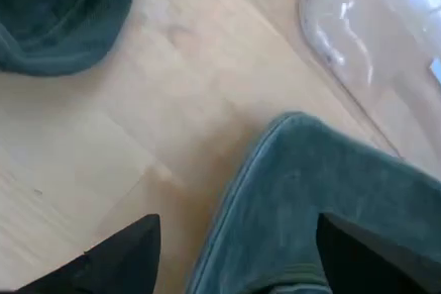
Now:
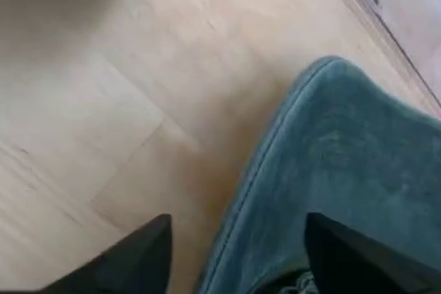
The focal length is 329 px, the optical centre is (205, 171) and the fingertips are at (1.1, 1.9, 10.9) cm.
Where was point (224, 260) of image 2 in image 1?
[204, 279]
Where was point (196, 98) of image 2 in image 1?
[180, 143]
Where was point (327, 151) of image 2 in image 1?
[290, 185]
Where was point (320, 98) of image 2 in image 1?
[282, 145]
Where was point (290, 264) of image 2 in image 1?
[262, 280]
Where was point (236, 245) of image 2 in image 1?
[214, 266]
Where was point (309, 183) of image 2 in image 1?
[276, 214]
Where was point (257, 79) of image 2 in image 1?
[231, 123]
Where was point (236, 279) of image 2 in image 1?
out of view
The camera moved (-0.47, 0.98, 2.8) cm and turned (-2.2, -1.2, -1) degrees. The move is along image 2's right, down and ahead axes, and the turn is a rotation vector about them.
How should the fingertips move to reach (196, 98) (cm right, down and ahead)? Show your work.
Match in image 1: (180, 143)
Lens distortion: small
Corrected for the turn = (180, 143) rotated by (2.2, 1.2, 1) degrees = (187, 130)
Shift in y = 130 - 98 = 32 px
Pixels from centre = 130 - 171 = -41 px
Depth = (focal length * move down - pixels from centre * move ahead) / shift = (329 * 0.98 - (-41) * 2.8) / 32 = (322.42 - (-114.8)) / 32 = 437.22 / 32 = 13.7 cm
Right of the camera = (x - centre x) * depth / focal length = (196 - 205) * 13.7 / 329 = -0.4 cm
Down from the camera = (y - centre y) * depth / focal length = (98 - 171) * 13.7 / 329 = -3.0 cm
From the fingertips = (right, down, depth) - fingertips = (-0.4, -3.0, 13.7) - (1.1, 1.9, 10.9) = (-1.5, -4.9, 2.8) cm
Between the fingers? no
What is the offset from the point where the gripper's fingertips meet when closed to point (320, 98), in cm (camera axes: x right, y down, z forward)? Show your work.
Match in image 1: (282, 145)
Lens distortion: small
Corrected for the turn = (282, 145) rotated by (2.2, 1.2, 1) degrees = (290, 133)
Shift in y = 133 - 98 = 35 px
Pixels from centre = 133 - 171 = -38 px
Depth = (focal length * move down - pixels from centre * move ahead) / shift = (329 * 0.98 - (-38) * 2.8) / 35 = (322.42 - (-106.4)) / 35 = 428.82 / 35 = 12.3 cm
Right of the camera = (x - centre x) * depth / focal length = (320 - 205) * 12.3 / 329 = 4.3 cm
Down from the camera = (y - centre y) * depth / focal length = (98 - 171) * 12.3 / 329 = -2.7 cm
From the fingertips = (right, down, depth) - fingertips = (4.3, -2.7, 12.3) - (1.1, 1.9, 10.9) = (3.2, -4.6, 1.4) cm
Between the fingers? no
